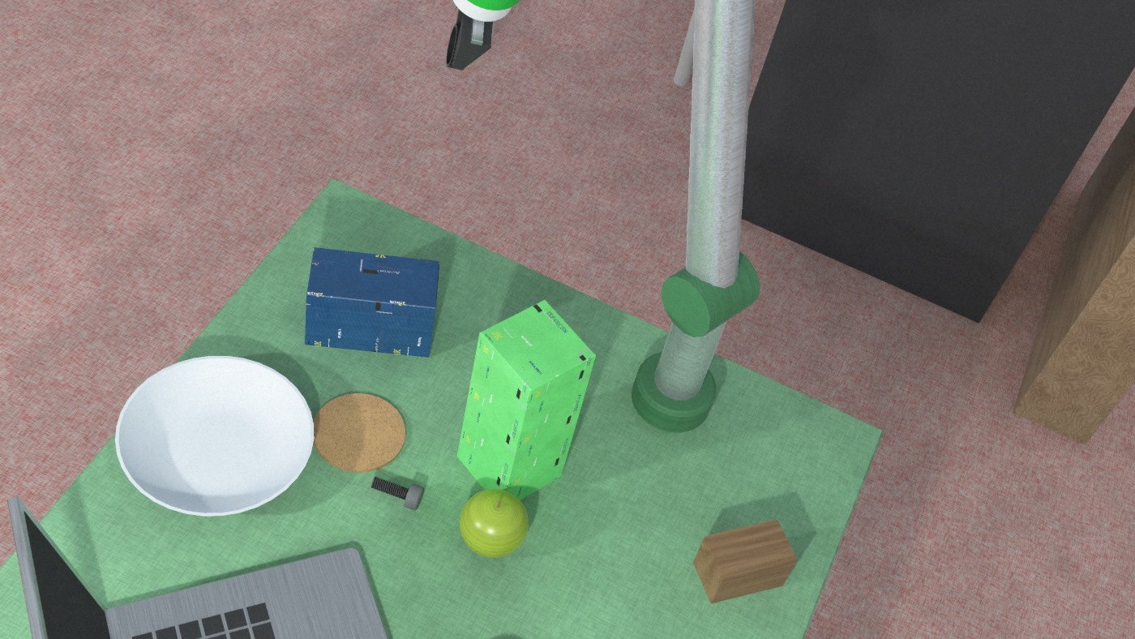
Query: how far between the bowl seen at 214,435 and the block seen at 744,561
Result: ~0.50 meters
Query: how far between the spot at 349,297 and the box seen at 524,400
Result: ~0.25 meters
Query: how far between the spot at 336,255 and the spot at 973,476
Result: ~1.26 meters
Query: how far between the spot at 725,376 and the spot at 287,632
Result: ~0.52 meters
Query: how far between the spot at 496,498 and the spot at 390,459
Result: ~0.13 meters
Query: Depth estimate for the block seen at 744,561, please.
Result: ~1.29 meters
Query: Can you tell how far the spot at 496,498 is from the camera?
Result: ~1.28 meters
